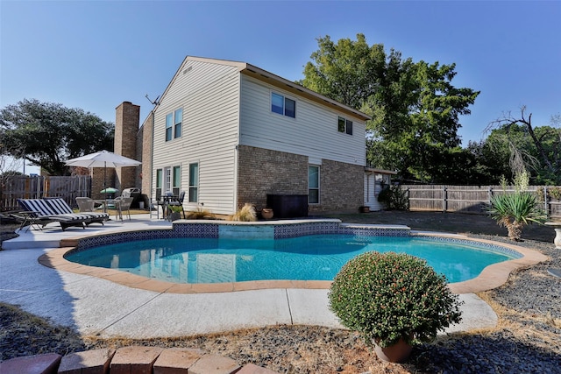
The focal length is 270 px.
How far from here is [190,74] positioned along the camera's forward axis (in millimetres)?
12781

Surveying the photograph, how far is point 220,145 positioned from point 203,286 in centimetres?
799

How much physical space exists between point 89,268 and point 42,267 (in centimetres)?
73

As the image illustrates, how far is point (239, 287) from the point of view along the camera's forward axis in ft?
11.0

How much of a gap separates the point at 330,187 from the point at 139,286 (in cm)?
1092

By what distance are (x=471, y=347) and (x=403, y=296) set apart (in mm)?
899

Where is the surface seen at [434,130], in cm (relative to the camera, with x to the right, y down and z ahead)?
(1303, -483, 2294)

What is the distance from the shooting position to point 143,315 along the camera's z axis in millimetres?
2553

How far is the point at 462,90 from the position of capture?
2303 centimetres

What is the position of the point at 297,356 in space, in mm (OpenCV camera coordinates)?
(123, 1218, 1950)

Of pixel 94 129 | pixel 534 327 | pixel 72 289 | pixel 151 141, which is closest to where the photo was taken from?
pixel 534 327

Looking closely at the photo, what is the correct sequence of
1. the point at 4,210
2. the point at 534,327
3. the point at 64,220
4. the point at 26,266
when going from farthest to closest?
1. the point at 4,210
2. the point at 64,220
3. the point at 26,266
4. the point at 534,327

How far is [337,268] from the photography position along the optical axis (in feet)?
18.0

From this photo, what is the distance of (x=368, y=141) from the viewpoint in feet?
74.8

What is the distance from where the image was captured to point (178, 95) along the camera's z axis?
530 inches

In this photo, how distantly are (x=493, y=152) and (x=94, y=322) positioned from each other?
1151 inches

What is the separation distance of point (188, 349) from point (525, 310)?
338cm

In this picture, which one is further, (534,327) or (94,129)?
(94,129)

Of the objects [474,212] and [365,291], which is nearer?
[365,291]

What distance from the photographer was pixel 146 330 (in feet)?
7.47

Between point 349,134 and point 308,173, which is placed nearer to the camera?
point 308,173

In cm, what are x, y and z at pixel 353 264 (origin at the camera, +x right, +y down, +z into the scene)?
(57, 61, 211)

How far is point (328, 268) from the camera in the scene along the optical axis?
5.51m
